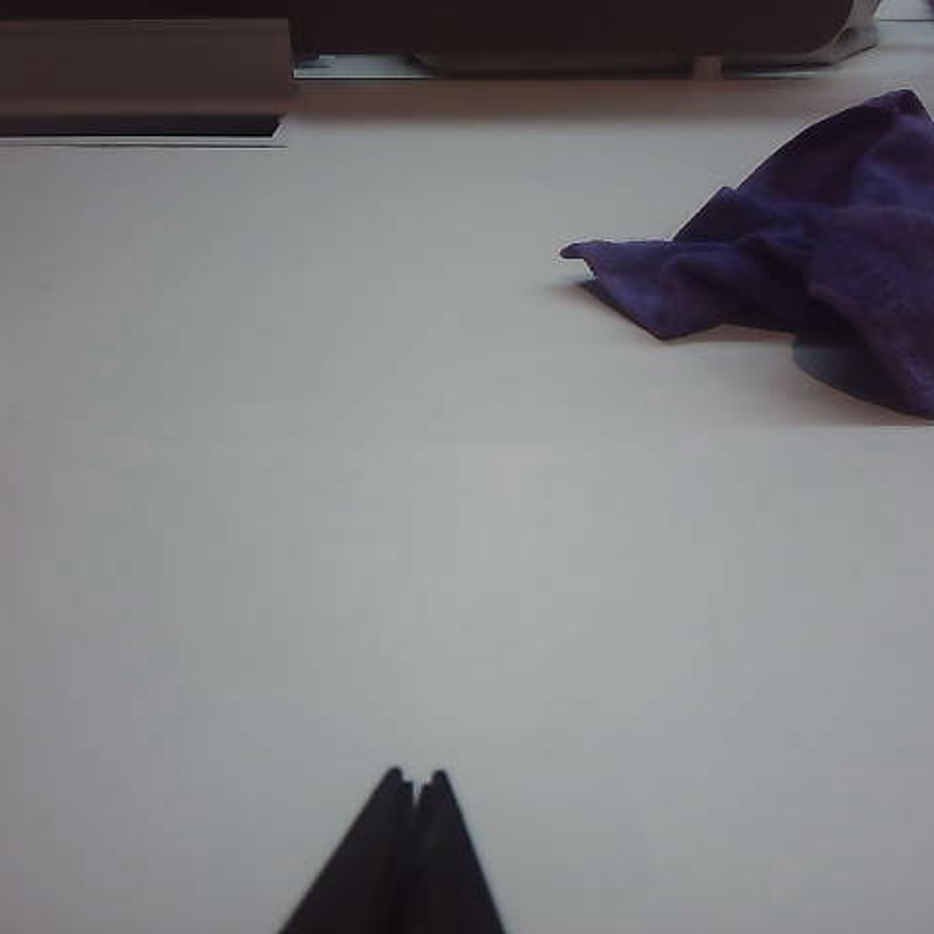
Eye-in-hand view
Input: For the purple cloth at (833,263), what's the left/right correction for the gripper? (in centimeters) Leave out the unit. Count right as positive.
Output: +13.5
Input: In this picture, how far from the camera is the purple cloth at (833,263)? (in centimeters) Leave out the unit.
Output: 35.2
